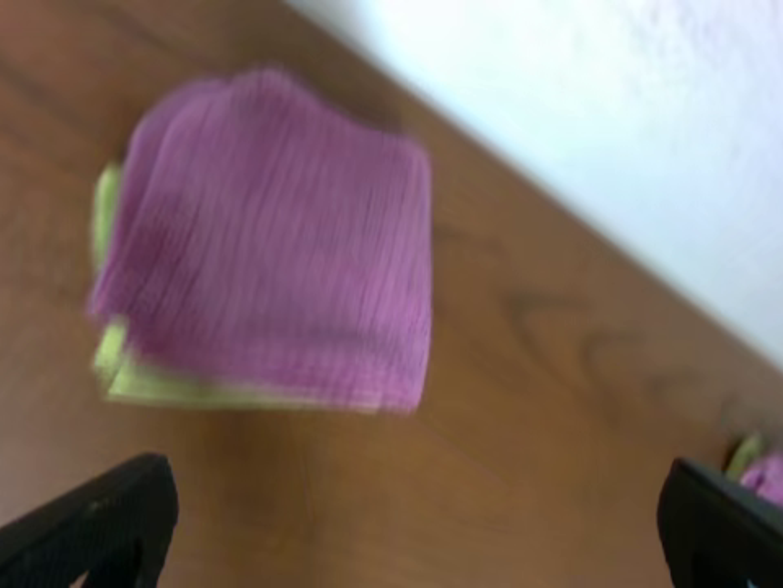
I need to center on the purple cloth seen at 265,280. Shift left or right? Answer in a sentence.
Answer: To reach the purple cloth seen at 265,280, the hand has to go left.
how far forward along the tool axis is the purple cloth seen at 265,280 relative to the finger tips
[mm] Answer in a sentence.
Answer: The approach-axis offset between the TCP and the purple cloth seen at 265,280 is 141 mm.
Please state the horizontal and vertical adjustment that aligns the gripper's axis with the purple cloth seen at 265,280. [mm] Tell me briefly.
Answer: Go 64 mm left and 24 mm down.
